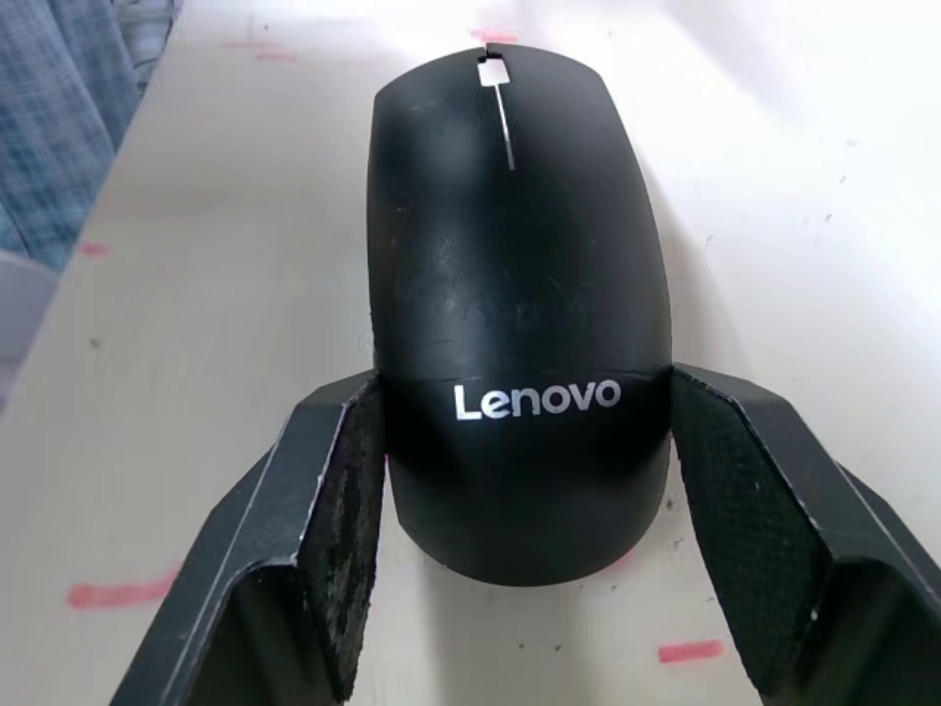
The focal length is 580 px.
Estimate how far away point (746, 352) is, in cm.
14.4
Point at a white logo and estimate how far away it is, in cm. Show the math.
Location: (556, 397)
Opposite edges: (456, 403), (619, 397)
Apparent size = sqrt((619 - 456)^2 + (403 - 397)^2) = 163 px
Actual size: about 2.5 cm
Depth = focal length * actual size / apparent size = 580 * 2.5 / 163 = 8.9 cm
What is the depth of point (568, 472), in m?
0.087
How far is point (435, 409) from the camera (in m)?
0.090
